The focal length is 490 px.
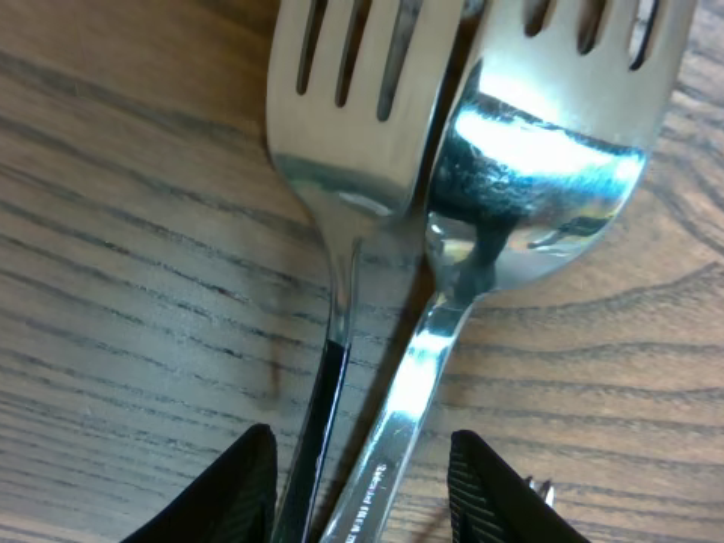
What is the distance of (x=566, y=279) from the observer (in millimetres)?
89

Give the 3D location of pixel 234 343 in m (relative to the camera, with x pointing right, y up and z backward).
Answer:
(-0.025, -0.014, -0.095)

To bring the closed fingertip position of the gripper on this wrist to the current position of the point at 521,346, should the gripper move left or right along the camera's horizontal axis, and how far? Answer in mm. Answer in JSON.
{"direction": "right", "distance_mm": 32}

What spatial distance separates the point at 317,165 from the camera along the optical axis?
0.222ft

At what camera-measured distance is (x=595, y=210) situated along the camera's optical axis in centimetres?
6.4

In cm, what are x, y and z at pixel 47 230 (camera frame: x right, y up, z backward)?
(-5.3, 0.7, -8.3)

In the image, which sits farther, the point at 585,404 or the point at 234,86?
the point at 585,404

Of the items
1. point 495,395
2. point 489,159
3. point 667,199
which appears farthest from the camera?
point 495,395

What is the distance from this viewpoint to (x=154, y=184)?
0.261 feet

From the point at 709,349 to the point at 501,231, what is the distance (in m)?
0.063

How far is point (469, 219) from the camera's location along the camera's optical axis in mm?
67

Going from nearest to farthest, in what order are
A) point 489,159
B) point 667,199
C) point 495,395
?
1. point 489,159
2. point 667,199
3. point 495,395

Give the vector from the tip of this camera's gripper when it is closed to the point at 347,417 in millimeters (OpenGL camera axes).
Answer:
(-3, 3, -9)

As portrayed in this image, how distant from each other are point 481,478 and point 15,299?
0.283 feet

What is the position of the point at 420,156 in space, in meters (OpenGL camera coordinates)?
(0.008, 0.015, -0.064)

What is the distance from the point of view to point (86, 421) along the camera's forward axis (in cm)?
10.4

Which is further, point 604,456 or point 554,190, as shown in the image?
point 604,456

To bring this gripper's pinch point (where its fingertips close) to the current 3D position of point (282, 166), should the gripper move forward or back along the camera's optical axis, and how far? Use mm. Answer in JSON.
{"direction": "back", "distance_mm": 25}

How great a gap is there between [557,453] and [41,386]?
11.2 cm

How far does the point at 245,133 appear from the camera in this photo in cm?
7.6

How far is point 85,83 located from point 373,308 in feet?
0.192

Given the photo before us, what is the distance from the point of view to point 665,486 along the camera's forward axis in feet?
0.387

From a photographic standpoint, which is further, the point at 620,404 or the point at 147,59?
the point at 620,404

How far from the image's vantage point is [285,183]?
73 mm

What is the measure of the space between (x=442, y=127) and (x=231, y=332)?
55 mm

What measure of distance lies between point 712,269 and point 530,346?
0.036m

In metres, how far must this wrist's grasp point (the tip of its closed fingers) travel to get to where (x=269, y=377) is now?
0.023
